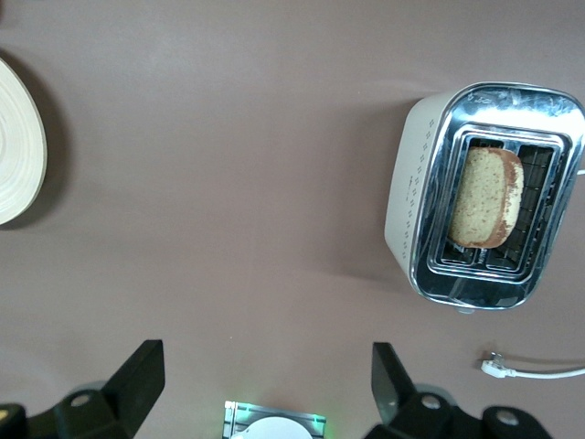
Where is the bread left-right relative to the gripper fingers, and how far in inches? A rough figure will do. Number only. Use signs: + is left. -8
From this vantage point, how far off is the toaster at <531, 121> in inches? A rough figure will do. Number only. 14
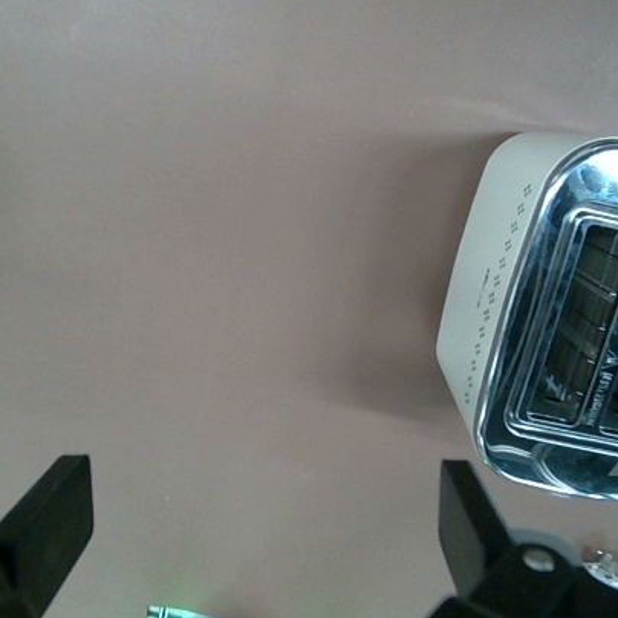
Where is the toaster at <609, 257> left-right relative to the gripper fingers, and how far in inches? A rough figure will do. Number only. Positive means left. -8
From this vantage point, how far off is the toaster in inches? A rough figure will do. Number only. 16
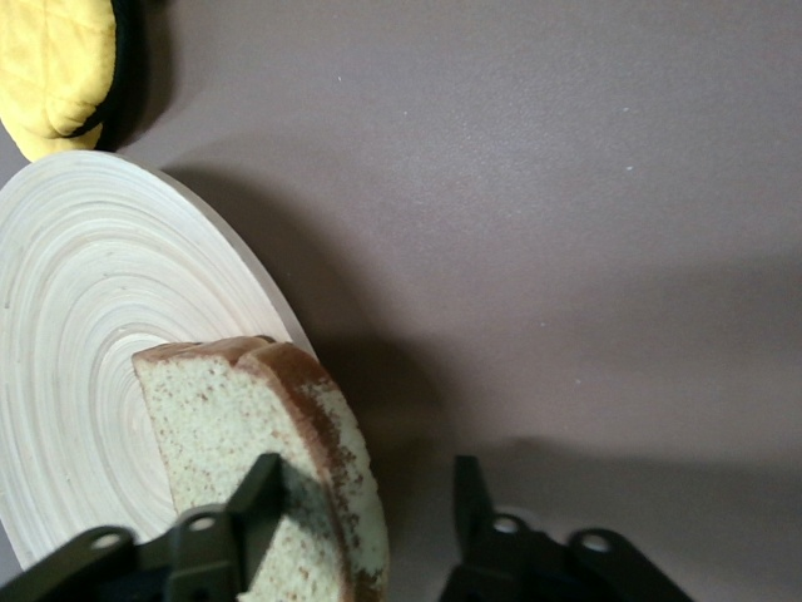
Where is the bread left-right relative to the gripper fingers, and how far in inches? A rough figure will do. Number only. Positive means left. 2
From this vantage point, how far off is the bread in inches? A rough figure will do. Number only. 6
